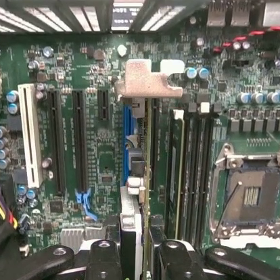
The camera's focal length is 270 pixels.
<question>Estimate the distance from the camera to the green motherboard at <105, 131>. [millimetres] No need to be exact. Just the number.</question>
<answer>228</answer>
<question>What's the camera's distance to pixel <274, 85>, in millimetres? No need to be exact. Just the number.</question>
<answer>233</answer>
<question>How far does pixel <33, 103> lie from the point of view of this shot, in millimetres? No need to be exact. Just the number.</question>
<answer>206</answer>
<question>At what distance from the camera does the CPU socket at <250, 195> appear, in millimetres? No need to be exact. Just the number.</question>
<answer>257</answer>
<question>depth of pixel <264, 142>
[millimetres] No need to be exact. Just the number.</question>
<answer>246</answer>
